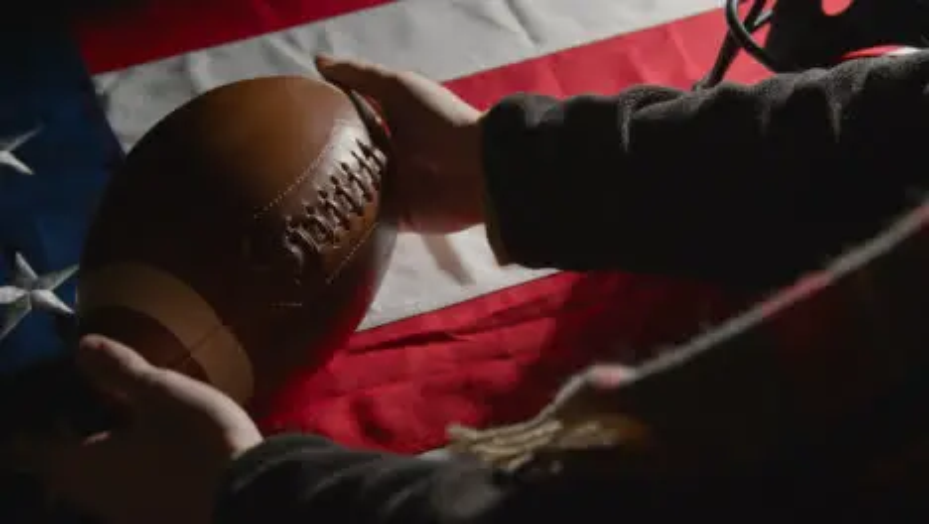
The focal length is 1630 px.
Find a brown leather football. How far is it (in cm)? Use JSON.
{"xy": [241, 233], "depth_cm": 110.6}
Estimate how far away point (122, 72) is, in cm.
154.2
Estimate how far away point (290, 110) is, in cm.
114.8
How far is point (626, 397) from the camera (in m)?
0.874
